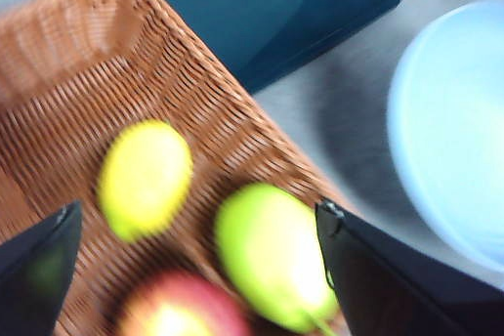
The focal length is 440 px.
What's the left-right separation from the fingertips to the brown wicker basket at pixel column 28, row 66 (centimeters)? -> 13 centimeters left.
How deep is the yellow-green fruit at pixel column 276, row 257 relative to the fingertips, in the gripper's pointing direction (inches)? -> 4 inches.
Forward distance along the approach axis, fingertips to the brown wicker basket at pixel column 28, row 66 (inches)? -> 9 inches.
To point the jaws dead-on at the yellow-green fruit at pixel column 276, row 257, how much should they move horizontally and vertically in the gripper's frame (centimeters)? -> 4 centimeters right, then 9 centimeters down.
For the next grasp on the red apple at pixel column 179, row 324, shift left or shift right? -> Left.
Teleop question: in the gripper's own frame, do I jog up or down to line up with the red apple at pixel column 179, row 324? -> Down.
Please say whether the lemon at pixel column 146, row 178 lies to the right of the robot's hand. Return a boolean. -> False
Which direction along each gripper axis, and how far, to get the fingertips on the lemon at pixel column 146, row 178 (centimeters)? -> 4 centimeters left, then 6 centimeters down, then 14 centimeters forward.
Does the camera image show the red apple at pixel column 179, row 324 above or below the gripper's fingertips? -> Below.
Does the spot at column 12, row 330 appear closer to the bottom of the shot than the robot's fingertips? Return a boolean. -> True.
